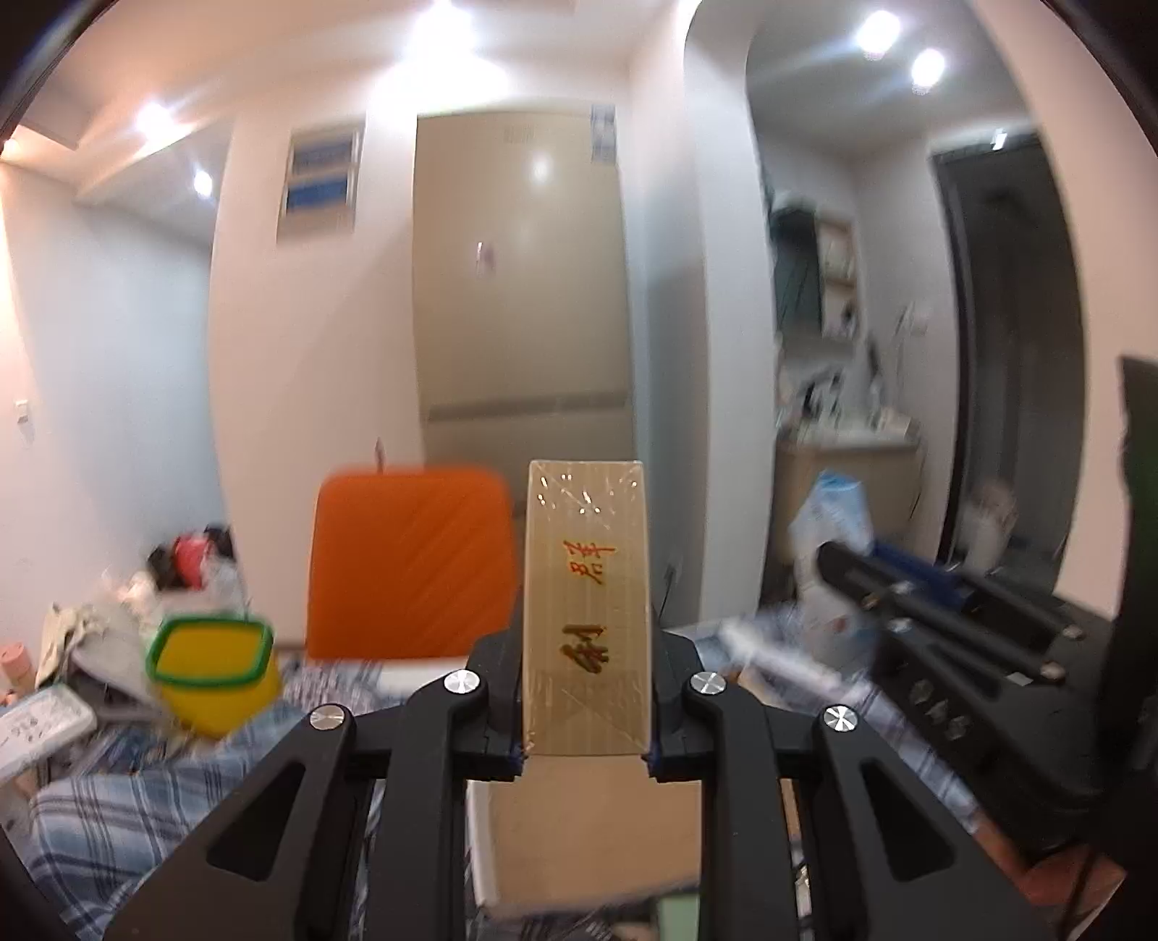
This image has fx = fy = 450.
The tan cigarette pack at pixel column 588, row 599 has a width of 1.0 inches.
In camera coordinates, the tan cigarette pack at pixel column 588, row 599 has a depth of 3.3 inches.
